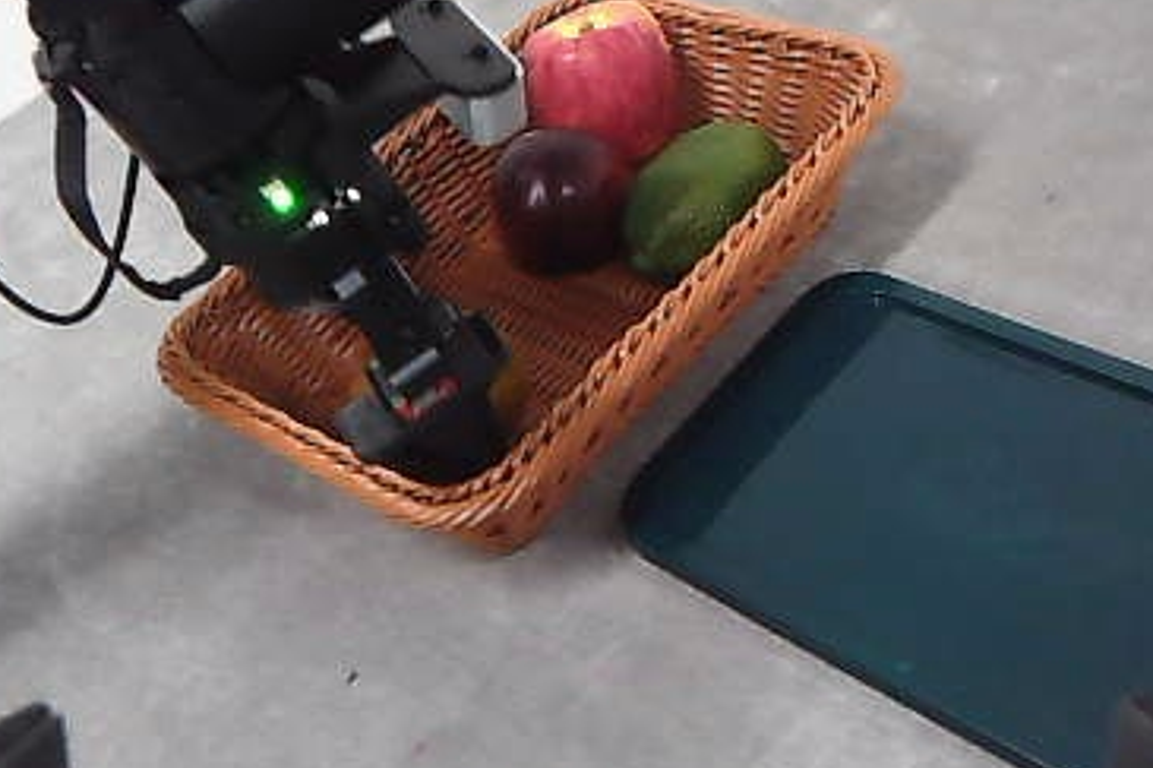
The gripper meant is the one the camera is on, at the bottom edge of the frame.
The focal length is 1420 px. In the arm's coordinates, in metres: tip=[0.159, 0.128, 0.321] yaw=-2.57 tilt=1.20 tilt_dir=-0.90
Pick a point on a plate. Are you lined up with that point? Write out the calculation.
Plate: pixel (1069, 535)
Spot straight below the gripper: below the image
Gap right in the image ≈ 0.093 m
Gap up in the image ≈ 0.255 m
Image right, in the arm's axes = (cos(yaw), sin(yaw)) = (cos(-2.57), sin(-2.57)) = (-0.841, -0.541)
Image up, in the arm's axes = (-sin(yaw), cos(yaw)) = (0.541, -0.841)
Move = gap right × image right + gap up × image up = 0.093 × (-0.841, -0.541) + 0.255 × (0.541, -0.841) = (0.060, -0.265) m
Target = tip + move = (0.159, 0.128) + (0.060, -0.265) = (0.219, -0.137) m
Length of the move = √(0.060² + (-0.265)²) = 0.272 m
Lined up (within 0.02 m)? 0.272 ≥ 0.02, so no
